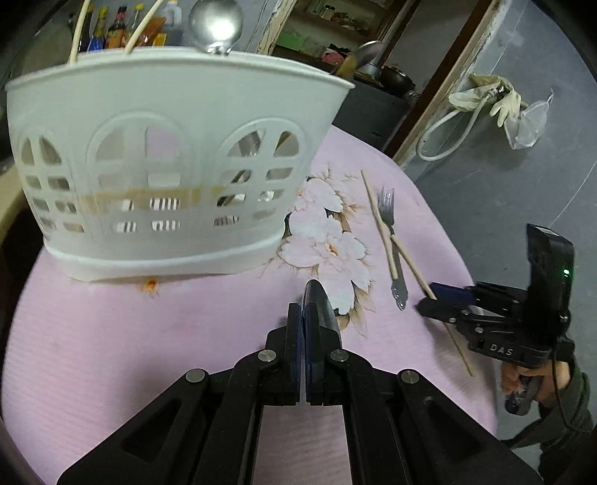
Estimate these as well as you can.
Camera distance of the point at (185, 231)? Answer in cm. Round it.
Around 11 centimeters.
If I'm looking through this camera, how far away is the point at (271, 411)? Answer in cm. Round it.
Close to 10 centimeters.
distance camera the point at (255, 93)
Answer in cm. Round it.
Maybe 7 centimeters.
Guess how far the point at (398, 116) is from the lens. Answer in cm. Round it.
Approximately 107 centimeters.
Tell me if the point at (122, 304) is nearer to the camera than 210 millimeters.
Yes
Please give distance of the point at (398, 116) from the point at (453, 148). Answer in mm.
519 millimeters or so.
